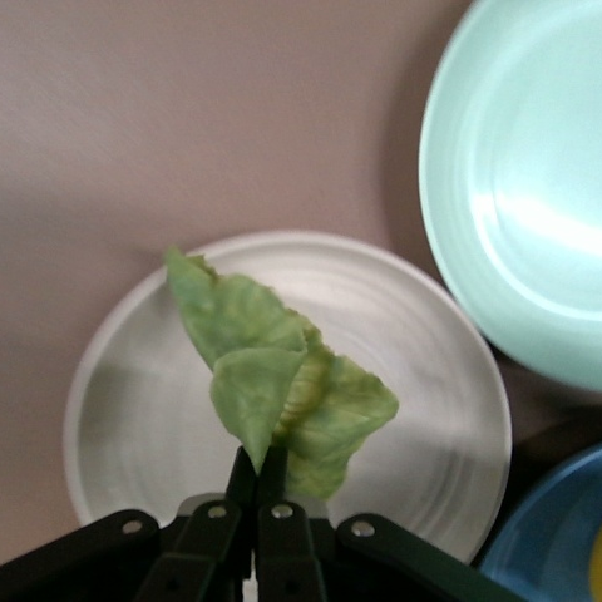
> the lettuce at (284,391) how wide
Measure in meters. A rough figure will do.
0.04 m
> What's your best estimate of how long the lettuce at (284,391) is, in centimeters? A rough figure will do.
7 cm
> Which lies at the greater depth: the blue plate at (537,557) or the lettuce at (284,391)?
the blue plate
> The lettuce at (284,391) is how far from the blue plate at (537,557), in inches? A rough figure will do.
8 in
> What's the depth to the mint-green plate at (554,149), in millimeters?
216 mm
